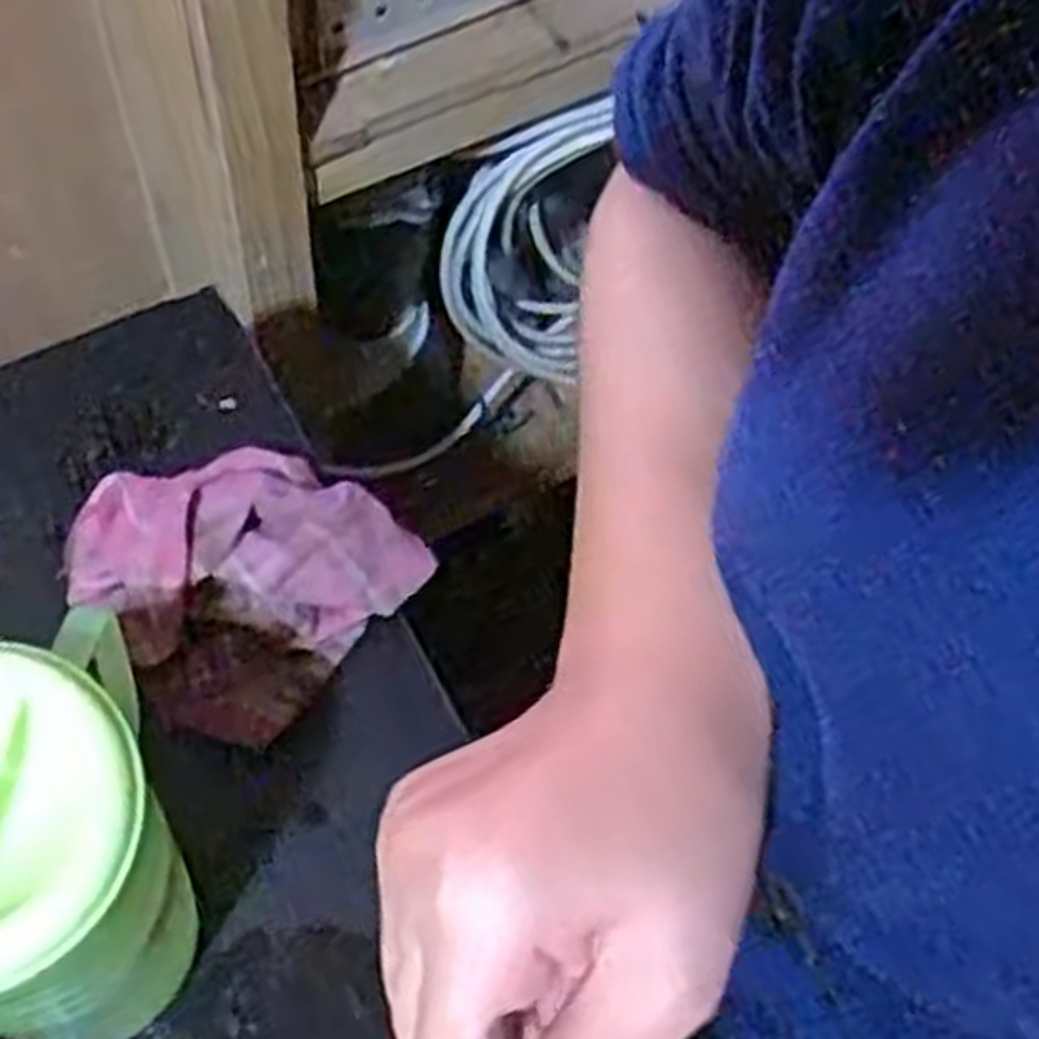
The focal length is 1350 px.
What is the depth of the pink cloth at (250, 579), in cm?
63.7
